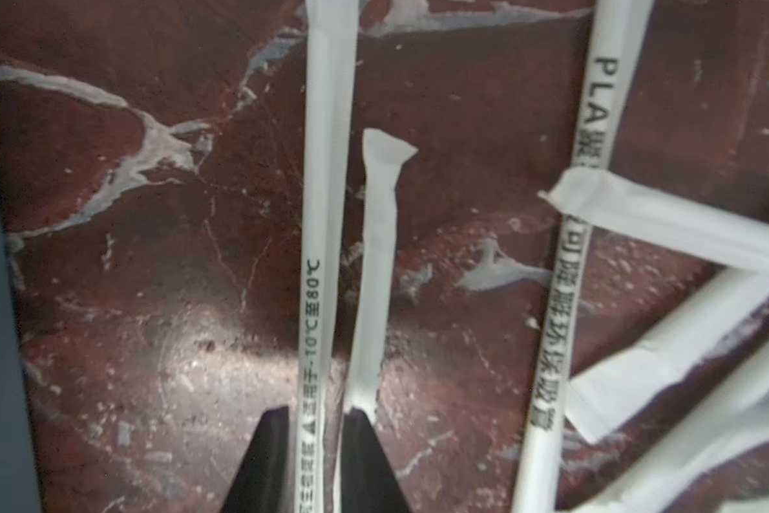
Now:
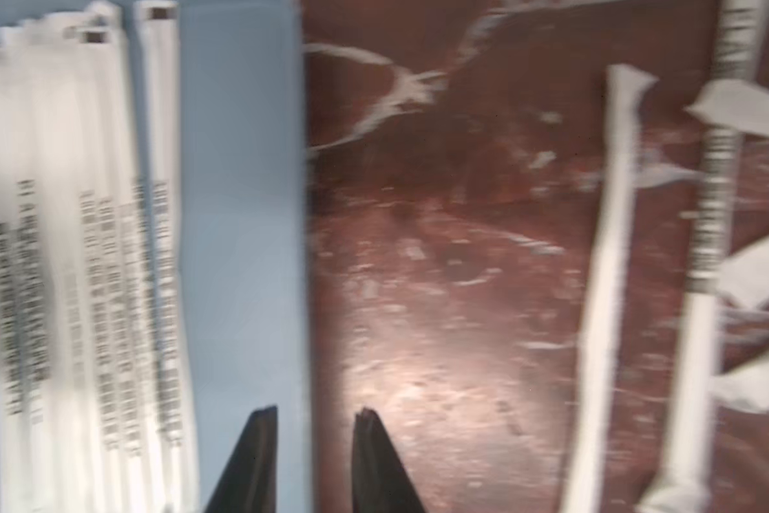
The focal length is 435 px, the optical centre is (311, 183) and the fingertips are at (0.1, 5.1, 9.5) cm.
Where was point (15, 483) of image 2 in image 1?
out of view
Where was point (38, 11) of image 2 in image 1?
out of view
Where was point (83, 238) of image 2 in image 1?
out of view
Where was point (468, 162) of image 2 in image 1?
[253, 256]
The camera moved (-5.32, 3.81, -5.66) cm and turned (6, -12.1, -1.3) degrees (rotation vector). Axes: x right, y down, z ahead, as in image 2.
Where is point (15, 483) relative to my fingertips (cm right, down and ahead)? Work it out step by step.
In image 1: out of view, so can't triangulate
Depth ≈ 21.9 cm
Right of the camera ≈ -14.9 cm
Down from the camera ≈ 14.1 cm
Offset = (right, down, depth) - fingertips = (-14.9, 14.1, 21.9) - (0.1, 5.1, 9.5) = (-15.0, 9.0, 12.4) cm
Would closing now pinch that exact spot? no
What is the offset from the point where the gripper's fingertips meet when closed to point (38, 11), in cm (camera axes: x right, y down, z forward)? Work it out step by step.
In image 1: out of view, so can't triangulate
Depth ≈ 19.5 cm
Right of the camera ≈ -12.2 cm
Down from the camera ≈ -7.2 cm
Offset = (right, down, depth) - fingertips = (-12.2, -7.2, 19.5) - (0.1, 5.1, 9.5) = (-12.3, -12.3, 10.0) cm
Would closing now pinch that exact spot? no
